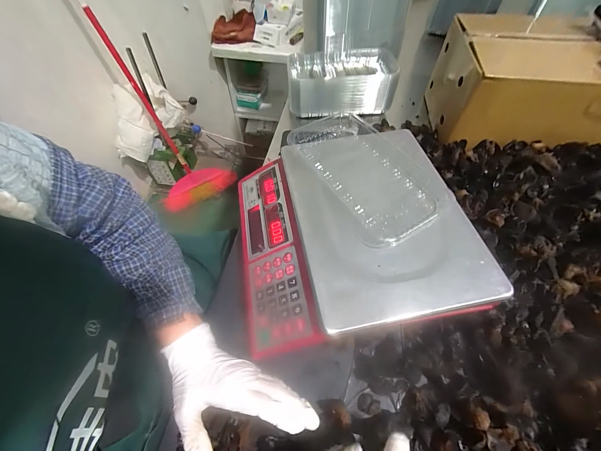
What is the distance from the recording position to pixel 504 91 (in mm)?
432

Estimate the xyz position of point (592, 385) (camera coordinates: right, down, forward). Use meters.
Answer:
(0.313, 0.171, 0.289)

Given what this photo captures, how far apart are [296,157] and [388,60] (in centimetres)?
38.5

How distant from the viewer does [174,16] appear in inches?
41.32

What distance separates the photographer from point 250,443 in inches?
11.77

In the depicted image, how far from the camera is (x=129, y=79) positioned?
1.09 m

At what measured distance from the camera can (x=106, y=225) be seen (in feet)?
0.98

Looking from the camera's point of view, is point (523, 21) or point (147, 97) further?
point (147, 97)

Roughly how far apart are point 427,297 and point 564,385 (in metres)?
0.19

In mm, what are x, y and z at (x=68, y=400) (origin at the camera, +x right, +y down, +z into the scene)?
(-158, 119, 184)

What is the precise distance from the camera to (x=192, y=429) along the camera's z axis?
262 millimetres

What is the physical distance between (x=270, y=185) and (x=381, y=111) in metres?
0.35

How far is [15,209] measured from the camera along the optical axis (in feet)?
0.60

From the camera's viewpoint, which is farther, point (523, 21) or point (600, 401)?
point (523, 21)

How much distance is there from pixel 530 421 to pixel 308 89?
0.61m

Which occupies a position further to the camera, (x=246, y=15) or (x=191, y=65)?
(x=191, y=65)

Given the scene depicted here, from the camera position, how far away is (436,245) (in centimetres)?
32.3

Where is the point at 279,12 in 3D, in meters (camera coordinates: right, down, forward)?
(-0.073, -0.738, 0.933)

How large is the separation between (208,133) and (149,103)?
29.7 centimetres

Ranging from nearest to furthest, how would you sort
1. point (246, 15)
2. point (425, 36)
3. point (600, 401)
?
point (600, 401)
point (425, 36)
point (246, 15)

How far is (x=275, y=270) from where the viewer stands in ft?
1.21

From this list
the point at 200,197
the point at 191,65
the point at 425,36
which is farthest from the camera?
the point at 200,197

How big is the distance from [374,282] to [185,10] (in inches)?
48.46
